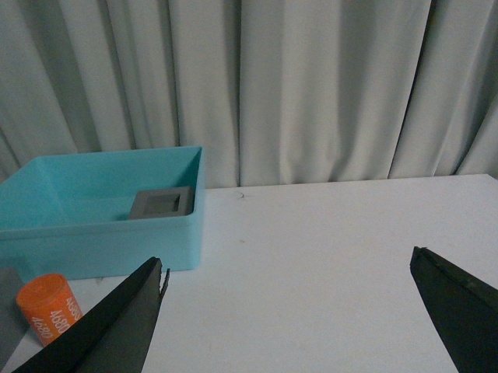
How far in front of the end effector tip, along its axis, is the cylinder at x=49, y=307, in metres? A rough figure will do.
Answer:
0.14 metres
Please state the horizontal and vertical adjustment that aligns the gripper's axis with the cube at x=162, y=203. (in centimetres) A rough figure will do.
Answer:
14 centimetres to the left, then 19 centimetres down
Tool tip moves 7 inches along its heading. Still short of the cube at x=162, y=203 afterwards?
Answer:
Yes
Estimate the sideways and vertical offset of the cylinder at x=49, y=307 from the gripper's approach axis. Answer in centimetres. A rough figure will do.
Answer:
22 centimetres to the left, then 20 centimetres down
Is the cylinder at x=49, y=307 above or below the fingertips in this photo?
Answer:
Below
